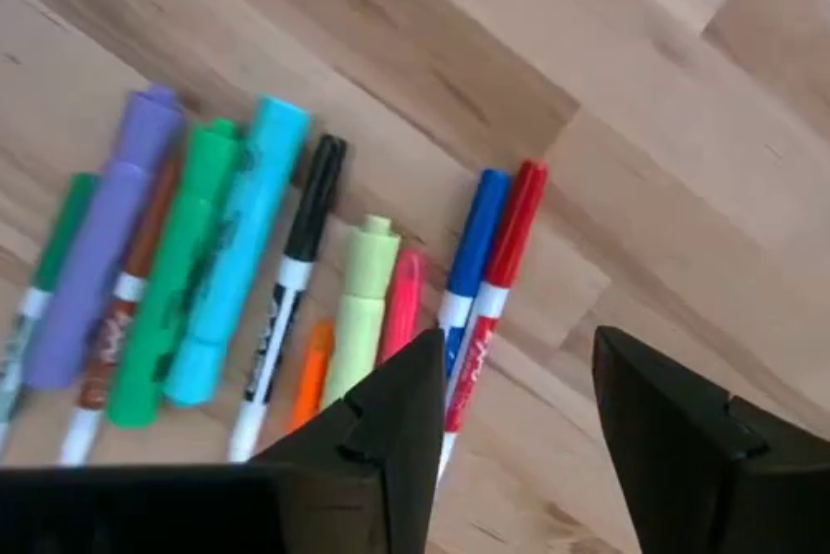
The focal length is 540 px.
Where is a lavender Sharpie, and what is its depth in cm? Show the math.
Location: (151, 124)
Endpoints: (46, 389), (165, 87)
Size in pixels = sqrt((165 - 46)^2 + (389 - 87)^2) = 325 px
Actual size ≈ 12.5 cm
Depth = focal length * actual size / size in pixels = 540 * 12.5 / 325 = 20.8 cm
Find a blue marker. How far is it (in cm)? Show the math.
Location: (275, 141)
Endpoints: (181, 406), (287, 103)
Size in pixels = sqrt((287 - 181)^2 + (406 - 103)^2) = 321 px
Actual size ≈ 12.1 cm
Depth = focal length * actual size / size in pixels = 540 * 12.1 / 321 = 20.4 cm
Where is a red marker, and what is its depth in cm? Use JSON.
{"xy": [528, 182], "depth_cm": 19.6}
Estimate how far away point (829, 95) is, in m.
0.198
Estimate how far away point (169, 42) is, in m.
0.199
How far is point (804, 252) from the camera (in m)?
0.207
